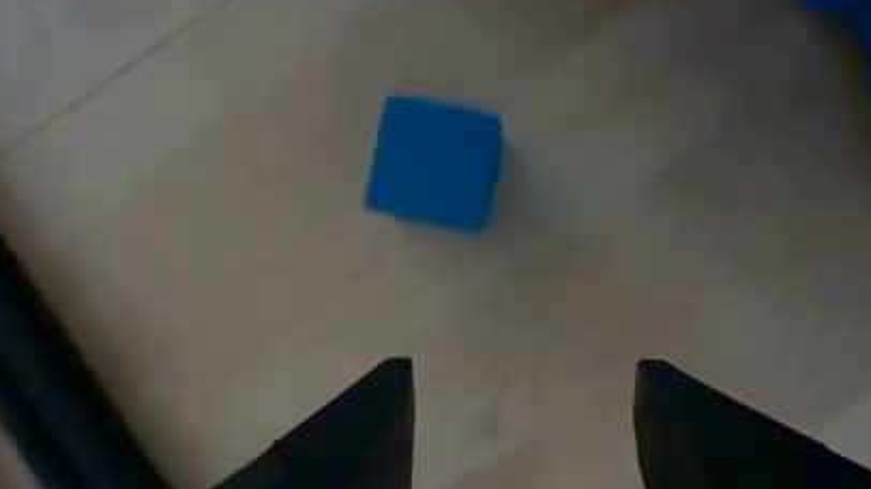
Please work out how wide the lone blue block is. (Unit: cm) It measures about 3.0 cm.
